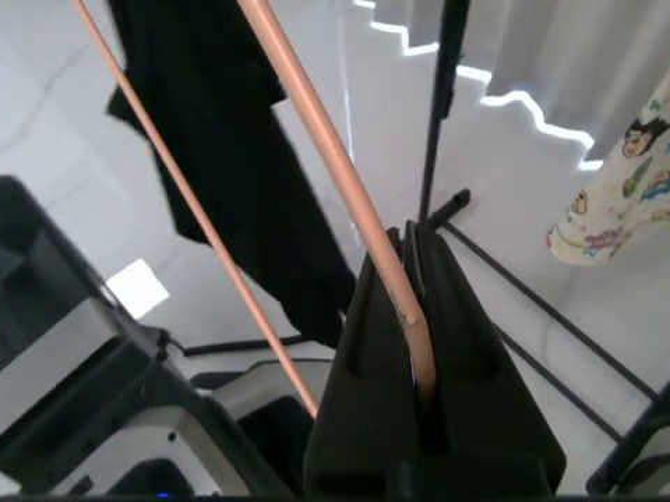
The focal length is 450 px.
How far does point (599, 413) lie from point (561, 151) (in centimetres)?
77.8

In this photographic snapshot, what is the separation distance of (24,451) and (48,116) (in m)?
1.51

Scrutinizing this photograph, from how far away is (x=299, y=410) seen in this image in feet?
2.72

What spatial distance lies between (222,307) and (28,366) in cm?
77.8

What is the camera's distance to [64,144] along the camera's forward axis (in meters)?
1.51

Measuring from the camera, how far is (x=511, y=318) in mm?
1125

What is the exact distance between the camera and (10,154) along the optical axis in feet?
4.97

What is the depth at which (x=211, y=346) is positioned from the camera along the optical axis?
1.14 m

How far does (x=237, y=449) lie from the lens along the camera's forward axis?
0.39 metres

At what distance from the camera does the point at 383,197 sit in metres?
1.33

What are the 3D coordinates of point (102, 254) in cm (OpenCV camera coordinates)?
(-65.1, 0.9, 130.6)

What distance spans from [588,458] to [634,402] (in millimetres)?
175

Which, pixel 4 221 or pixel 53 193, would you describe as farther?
pixel 53 193

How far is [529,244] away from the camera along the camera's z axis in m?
1.22

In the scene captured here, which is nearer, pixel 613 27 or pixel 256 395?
pixel 256 395

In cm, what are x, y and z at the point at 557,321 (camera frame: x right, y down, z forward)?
(56.7, 17.9, 110.7)

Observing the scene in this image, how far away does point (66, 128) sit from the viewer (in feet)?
5.04

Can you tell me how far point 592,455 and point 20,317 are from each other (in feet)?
3.54

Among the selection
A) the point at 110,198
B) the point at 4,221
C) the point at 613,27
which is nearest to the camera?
the point at 4,221

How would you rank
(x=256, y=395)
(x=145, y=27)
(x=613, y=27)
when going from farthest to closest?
(x=613, y=27), (x=256, y=395), (x=145, y=27)

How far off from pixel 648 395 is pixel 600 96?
81.8 cm

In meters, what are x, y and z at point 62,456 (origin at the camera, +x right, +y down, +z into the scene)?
(-0.229, 0.174, 0.391)

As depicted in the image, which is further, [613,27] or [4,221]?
[613,27]
